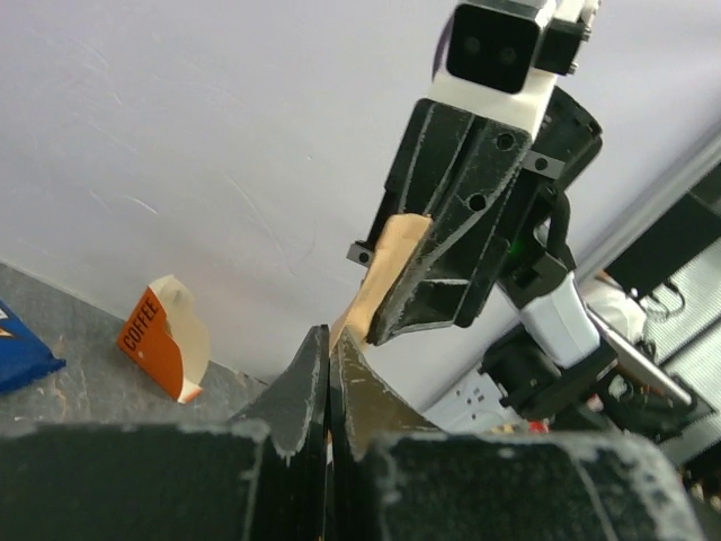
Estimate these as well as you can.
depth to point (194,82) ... 0.645 meters.
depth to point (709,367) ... 3.810 meters.
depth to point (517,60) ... 0.229 meters.
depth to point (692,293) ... 4.017 meters.
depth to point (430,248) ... 0.207 meters.
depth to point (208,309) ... 0.819 meters.
